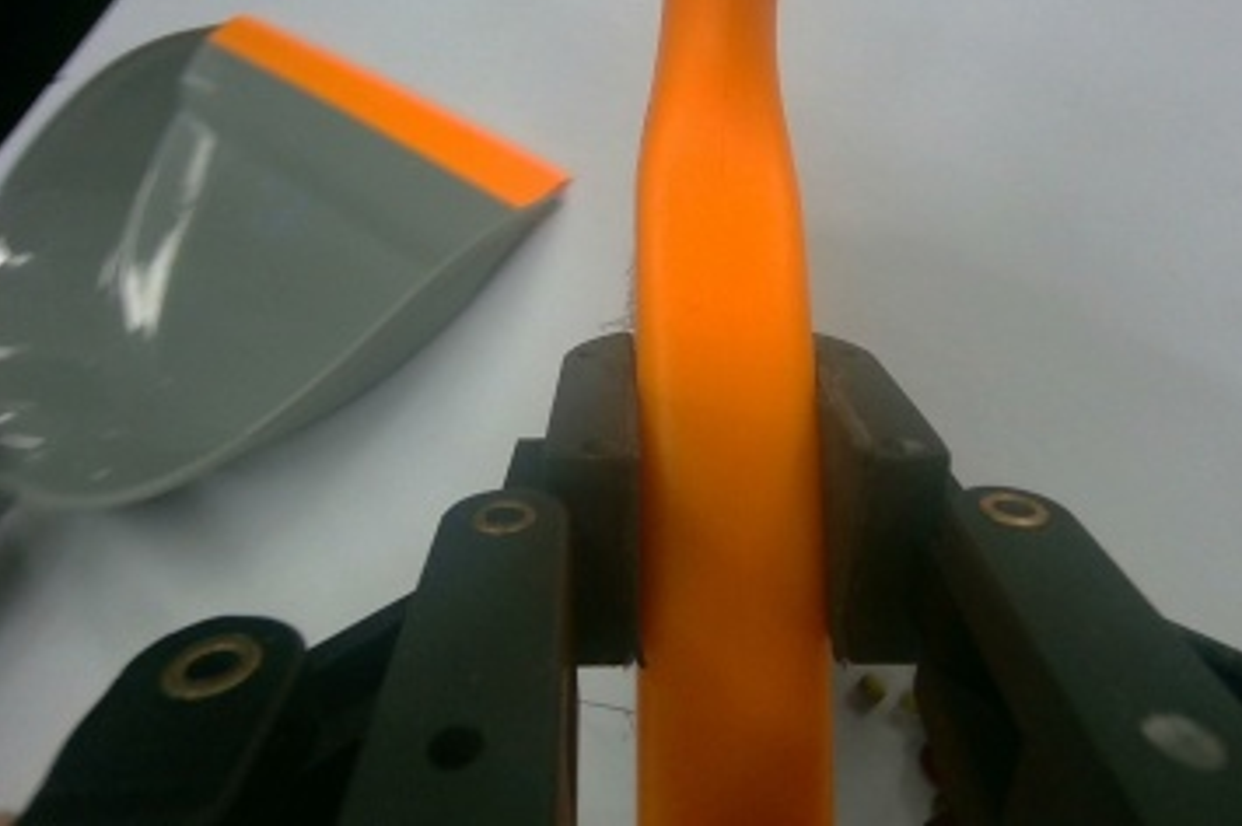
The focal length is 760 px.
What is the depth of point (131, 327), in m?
0.245
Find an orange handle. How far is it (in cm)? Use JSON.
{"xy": [732, 680], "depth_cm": 7.8}
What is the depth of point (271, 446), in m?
0.213
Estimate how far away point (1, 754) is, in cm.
21.2
